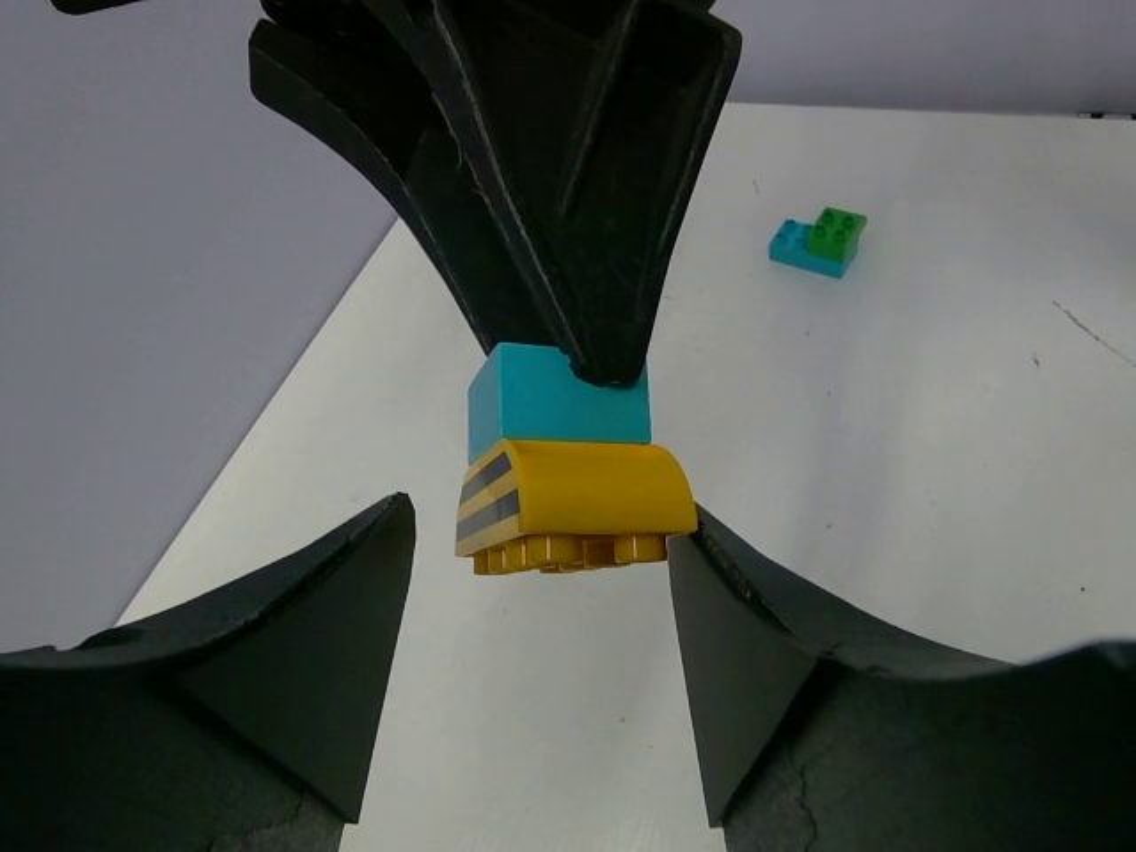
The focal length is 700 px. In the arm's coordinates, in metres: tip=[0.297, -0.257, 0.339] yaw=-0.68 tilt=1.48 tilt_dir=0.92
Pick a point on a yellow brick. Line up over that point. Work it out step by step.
Yellow brick: at (579, 497)
Where the gripper would land: (538, 512)
Gap right in the image ≈ 0.016 m
Gap up in the image ≈ -0.012 m, ignoring height (the point only appears above the landing spot because of the viewpoint)
Image right, in the arm's axes = (cos(yaw), sin(yaw)) = (cos(-0.68), sin(-0.68)) = (0.778, -0.629)
Image up, in the arm's axes = (-sin(yaw), cos(yaw)) = (0.629, 0.778)
Move = gap right × image right + gap up × image up = 0.016 × (0.778, -0.629) + (-0.012) × (0.629, 0.778) = (0.005, -0.019) m
Goal = tip + move = (0.297, -0.257) + (0.005, -0.019) = (0.302, -0.276) m
Distance to move = √(0.005² + (-0.019)²) = 0.01965 m
Lined up already (within 0.02 m)? 0.01965 < 0.02, so yes
